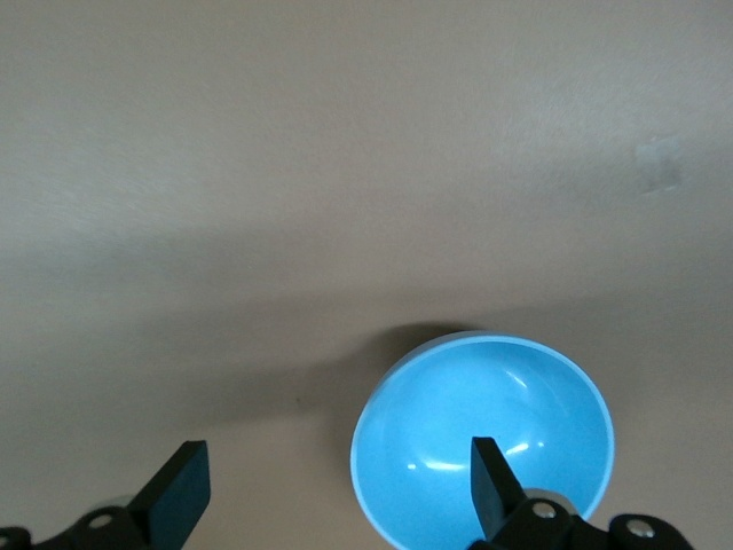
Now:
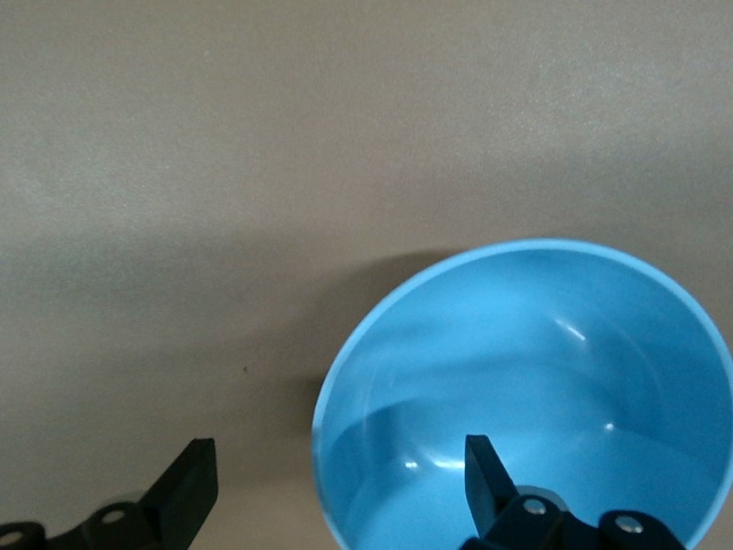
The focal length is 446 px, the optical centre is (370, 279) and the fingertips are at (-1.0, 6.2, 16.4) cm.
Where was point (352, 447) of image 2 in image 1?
[376, 453]
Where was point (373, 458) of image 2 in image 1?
[388, 462]
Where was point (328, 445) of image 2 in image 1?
[360, 453]
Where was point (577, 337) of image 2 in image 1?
[522, 386]
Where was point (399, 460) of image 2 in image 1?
[403, 463]
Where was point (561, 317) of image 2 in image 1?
[513, 374]
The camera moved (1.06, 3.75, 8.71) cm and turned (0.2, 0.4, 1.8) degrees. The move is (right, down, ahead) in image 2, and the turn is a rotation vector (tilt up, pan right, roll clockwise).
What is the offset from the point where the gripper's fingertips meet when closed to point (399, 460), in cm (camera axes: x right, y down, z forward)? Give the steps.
In image 1: (403, 463)
Lens distortion: small
Corrected for the turn = (403, 463) rotated by (-0.2, -0.4, -1.8) degrees = (406, 464)
Shift in x = 406 - 399 = 7 px, too small to triangulate
Depth ≈ 18.4 cm
Right of the camera = (x - centre x) · depth / focal length = (399 - 370) · 18.4 / 446 = 1.2 cm
Down from the camera = (y - centre y) · depth / focal length = (460 - 279) · 18.4 / 446 = 7.5 cm
Offset = (right, down, depth) - fingertips = (1.2, 7.5, 18.4) - (-1.0, 6.2, 16.4) = (2.2, 1.3, 2.0) cm
Between the fingers? no
